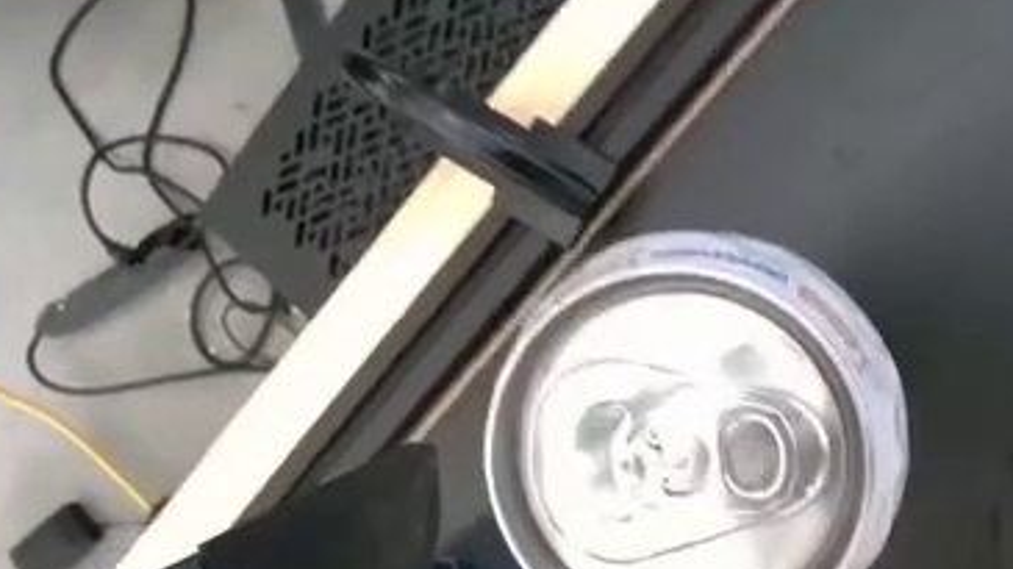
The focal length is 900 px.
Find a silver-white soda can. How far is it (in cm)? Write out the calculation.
Position in the image: (697, 451)
Endpoints: (487, 444), (906, 444)
Span in the image = 906 - 487 = 419 px
Physical span: about 6.0 cm
Distance from the camera = focal length * physical span / span in the image = 900 * 6.0 / 419 = 12.9 cm
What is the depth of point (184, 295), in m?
1.197
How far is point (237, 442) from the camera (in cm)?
27.7
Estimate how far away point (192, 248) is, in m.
1.186
